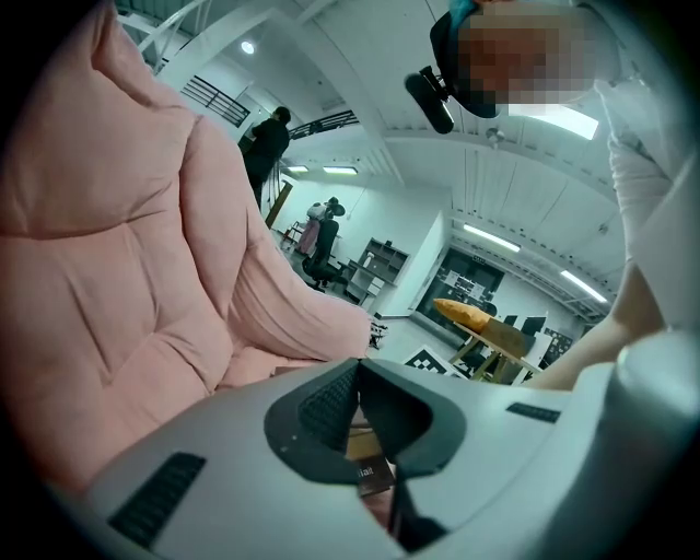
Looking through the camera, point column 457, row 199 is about 2.85 metres away.
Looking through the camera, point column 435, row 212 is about 2.77 metres away.
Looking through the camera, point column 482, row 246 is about 3.58 metres away.
